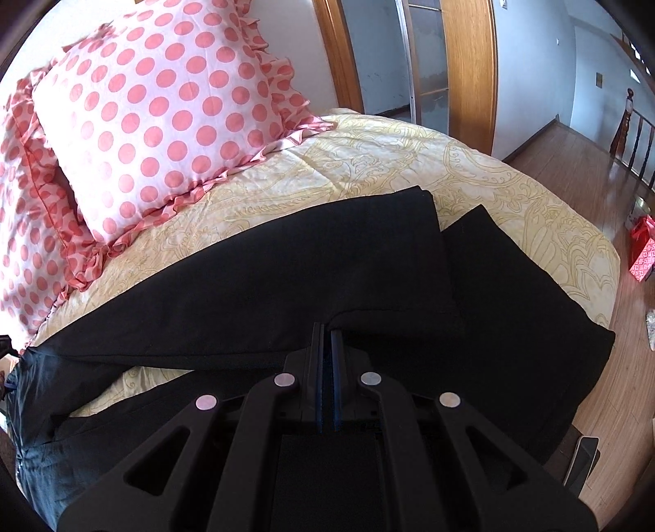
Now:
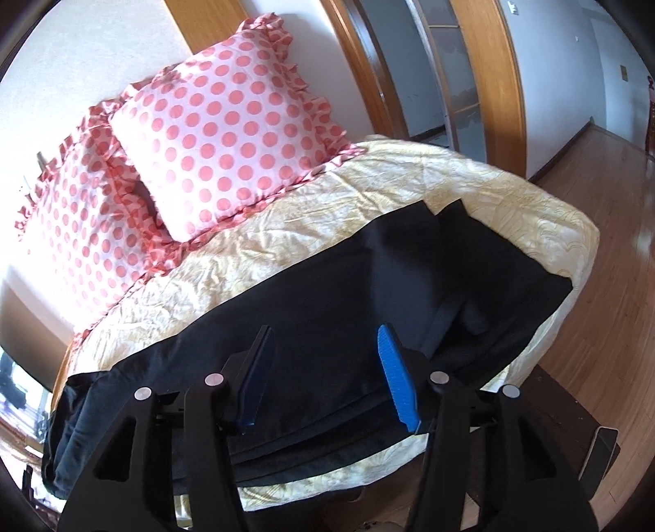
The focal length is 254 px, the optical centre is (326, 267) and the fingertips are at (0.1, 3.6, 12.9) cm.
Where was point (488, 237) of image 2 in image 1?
[524, 264]
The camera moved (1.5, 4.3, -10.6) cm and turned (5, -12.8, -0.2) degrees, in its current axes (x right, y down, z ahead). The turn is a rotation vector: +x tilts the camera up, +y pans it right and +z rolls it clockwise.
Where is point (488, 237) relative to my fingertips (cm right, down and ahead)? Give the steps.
In image 1: (524, 264)
Lens distortion: too large to triangulate
Estimated depth ≈ 21.5 cm
Right of the camera ≈ 16.2 cm
Down from the camera ≈ -3.0 cm
Offset = (right, down, depth) − fingertips = (16.2, -3.0, 21.5) − (0.1, 3.6, 12.9) = (16.1, -6.6, 8.6) cm
Between the fingers? no
